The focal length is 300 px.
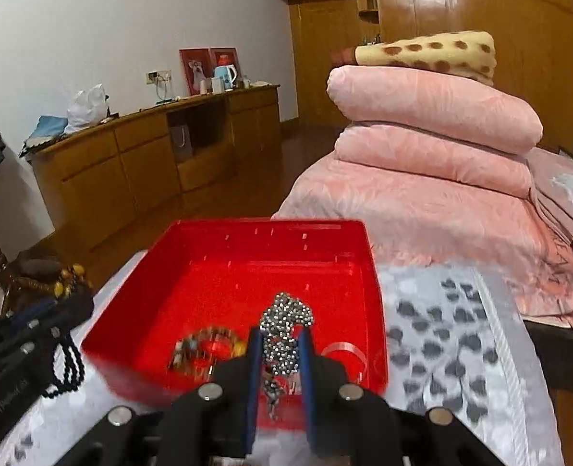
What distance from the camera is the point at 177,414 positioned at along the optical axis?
0.058m

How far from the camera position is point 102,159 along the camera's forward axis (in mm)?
1296

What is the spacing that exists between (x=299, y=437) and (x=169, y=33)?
8.702 feet

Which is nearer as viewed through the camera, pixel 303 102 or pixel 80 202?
pixel 80 202

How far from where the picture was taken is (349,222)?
0.344 meters

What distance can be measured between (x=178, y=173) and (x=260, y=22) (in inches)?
90.78

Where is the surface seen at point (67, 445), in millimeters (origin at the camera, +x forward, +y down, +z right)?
(160, 190, -206)

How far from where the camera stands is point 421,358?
0.241 m

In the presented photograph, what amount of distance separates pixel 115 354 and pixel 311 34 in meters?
4.042

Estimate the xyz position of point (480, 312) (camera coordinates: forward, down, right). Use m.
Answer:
(0.280, 0.086, 0.226)

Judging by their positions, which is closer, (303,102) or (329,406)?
(329,406)

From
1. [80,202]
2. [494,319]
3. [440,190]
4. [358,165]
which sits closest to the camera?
[494,319]

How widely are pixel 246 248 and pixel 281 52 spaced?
3.706 meters

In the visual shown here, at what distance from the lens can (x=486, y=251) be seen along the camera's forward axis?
566mm

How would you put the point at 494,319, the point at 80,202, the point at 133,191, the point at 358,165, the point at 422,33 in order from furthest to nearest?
the point at 422,33 > the point at 133,191 > the point at 80,202 > the point at 358,165 > the point at 494,319

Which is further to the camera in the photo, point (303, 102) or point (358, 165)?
point (303, 102)

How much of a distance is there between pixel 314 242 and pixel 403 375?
19.3 cm

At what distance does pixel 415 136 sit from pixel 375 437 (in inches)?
33.07

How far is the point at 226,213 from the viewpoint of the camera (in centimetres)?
165.0

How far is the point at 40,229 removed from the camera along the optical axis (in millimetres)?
1361

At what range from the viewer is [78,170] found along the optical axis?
118.4cm

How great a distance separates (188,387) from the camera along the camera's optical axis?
172mm

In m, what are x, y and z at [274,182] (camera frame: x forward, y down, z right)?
(2.008, -0.348, -0.078)
